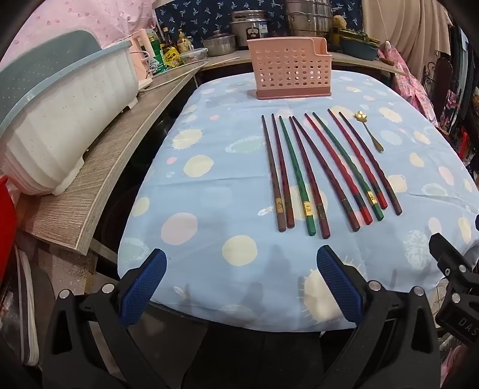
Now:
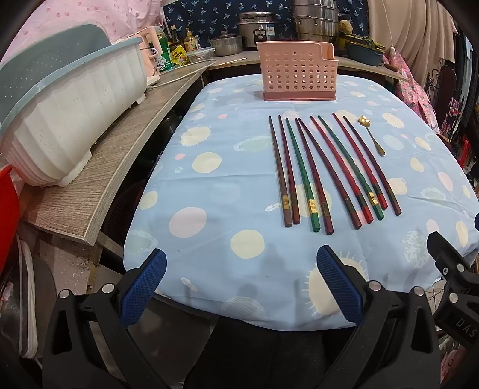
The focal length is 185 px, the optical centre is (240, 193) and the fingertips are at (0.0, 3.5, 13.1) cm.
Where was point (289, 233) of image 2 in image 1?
[284, 237]
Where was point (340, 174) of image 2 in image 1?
[336, 173]
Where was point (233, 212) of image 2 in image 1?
[225, 217]
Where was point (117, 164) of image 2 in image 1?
[108, 171]
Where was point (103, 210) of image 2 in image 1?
[94, 219]
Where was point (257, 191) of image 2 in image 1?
[249, 194]
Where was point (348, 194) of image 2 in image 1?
[345, 194]
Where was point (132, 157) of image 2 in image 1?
[123, 164]
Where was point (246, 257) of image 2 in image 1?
[238, 265]
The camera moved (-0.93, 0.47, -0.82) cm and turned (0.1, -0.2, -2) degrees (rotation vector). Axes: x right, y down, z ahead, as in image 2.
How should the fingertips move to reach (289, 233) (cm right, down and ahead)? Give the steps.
In image 1: (284, 237)
Lens distortion: small
With the camera's turn undone = (284, 237) rotated by (-0.1, 0.2, 2) degrees = (283, 239)
Shift in x = 283 − 289 = -6 px, too small to triangulate
Estimated depth ≈ 19.0 cm
Right of the camera ≈ 5.3 cm
Down from the camera ≈ 4.2 cm
Offset = (right, down, depth) − fingertips = (5.3, 4.2, 19.0) − (0.0, 3.5, 13.1) = (5.3, 0.7, 5.9) cm
Would closing now pinch that exact spot? no
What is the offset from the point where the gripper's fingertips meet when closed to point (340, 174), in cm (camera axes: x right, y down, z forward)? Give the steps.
In image 1: (336, 173)
Lens distortion: too large to triangulate
Estimated depth ≈ 22.8 cm
Right of the camera ≈ 13.9 cm
Down from the camera ≈ -2.6 cm
Offset = (right, down, depth) − fingertips = (13.9, -2.6, 22.8) − (0.0, 3.5, 13.1) = (13.9, -6.1, 9.7) cm
Would closing now pinch that exact spot? no
